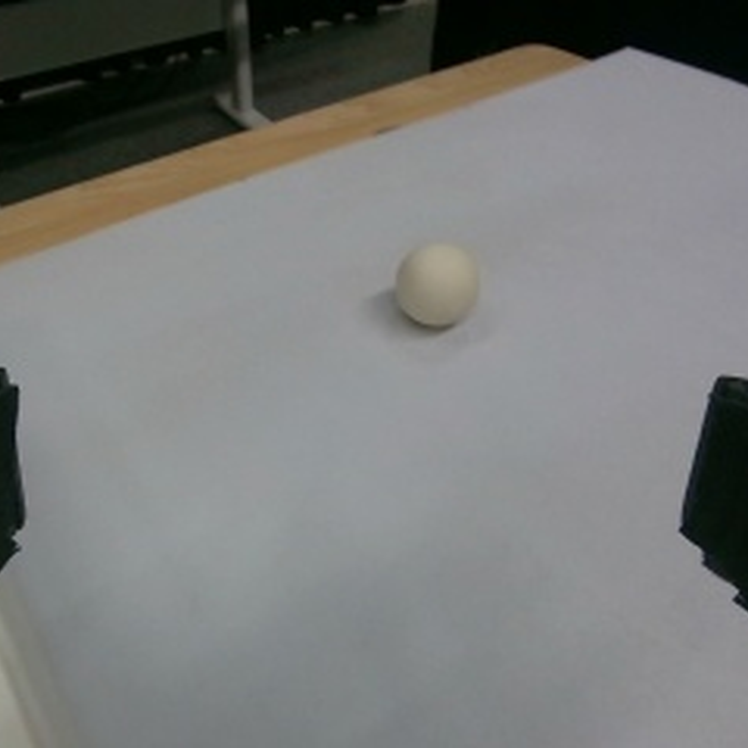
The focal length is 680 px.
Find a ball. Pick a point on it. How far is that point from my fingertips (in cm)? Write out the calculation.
Where the fingertips would meet: pixel (351, 413), depth ≈ 11.2 cm
Ball: pixel (437, 282), depth ≈ 30.9 cm
Forward = object depth - fingertip depth = 30.9 - 11.2 = 19.7 cm
Right of the fingertips ≈ 5.8 cm
Down from the fingertips ≈ -4.9 cm
Straight-line distance = √(forward² + right² + down²) = √(19.7² + 5.8² + (-4.9)²) = 21.1 cm
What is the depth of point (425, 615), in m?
0.228
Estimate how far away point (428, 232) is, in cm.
39.2
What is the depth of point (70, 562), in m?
0.243
